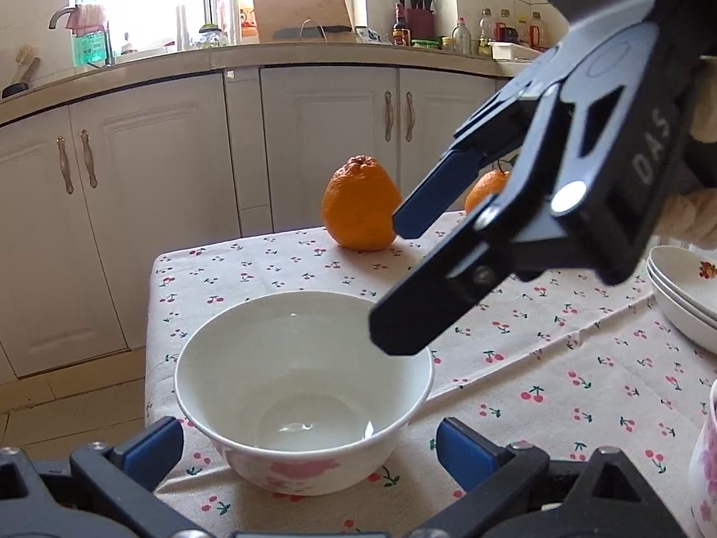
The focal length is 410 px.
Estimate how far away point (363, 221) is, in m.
0.376
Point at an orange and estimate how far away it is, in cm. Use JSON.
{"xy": [361, 198], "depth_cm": 36.7}
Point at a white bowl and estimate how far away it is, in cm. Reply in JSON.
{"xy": [285, 381], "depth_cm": 21.5}
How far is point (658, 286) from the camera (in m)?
0.261
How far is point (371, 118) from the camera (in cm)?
99.3
